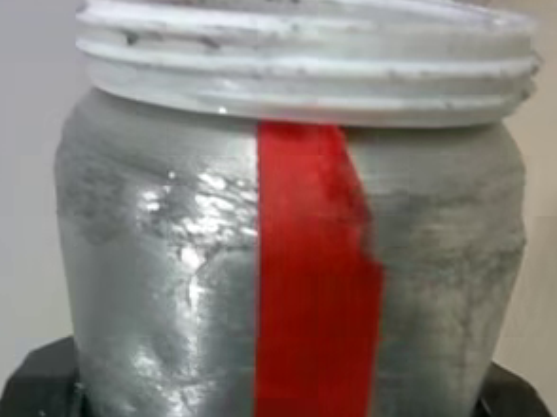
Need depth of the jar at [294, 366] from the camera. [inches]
The camera is 2.3 inches from the jar at [294, 366].

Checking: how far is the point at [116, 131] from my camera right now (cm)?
About 6.6 centimeters from the camera.

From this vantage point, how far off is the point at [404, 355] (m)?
Close to 0.062 meters.

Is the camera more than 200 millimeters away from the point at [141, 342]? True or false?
False

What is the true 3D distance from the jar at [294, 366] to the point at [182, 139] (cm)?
It comes to 2.1 centimeters.

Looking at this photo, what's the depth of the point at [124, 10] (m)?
Looks like 0.065 meters.

